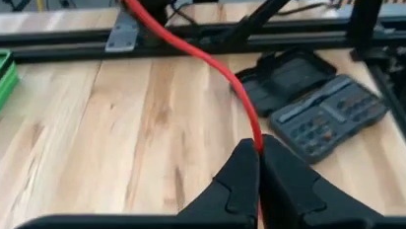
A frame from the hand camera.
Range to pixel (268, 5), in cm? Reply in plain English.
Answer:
Along the camera's viewing axis, pixel (268, 5) is 49.8 cm out.
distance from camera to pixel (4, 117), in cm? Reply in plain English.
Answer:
The distance between the lens and pixel (4, 117) is 50.3 cm.
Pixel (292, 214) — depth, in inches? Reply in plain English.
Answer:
From the lens, pixel (292, 214) is about 2.5 in away.
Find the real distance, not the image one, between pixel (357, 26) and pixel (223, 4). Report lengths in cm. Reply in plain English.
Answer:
The Euclidean distance from pixel (357, 26) to pixel (223, 4) measures 28.9 cm.
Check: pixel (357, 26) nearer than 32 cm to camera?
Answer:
no
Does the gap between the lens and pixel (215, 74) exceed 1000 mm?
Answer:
no
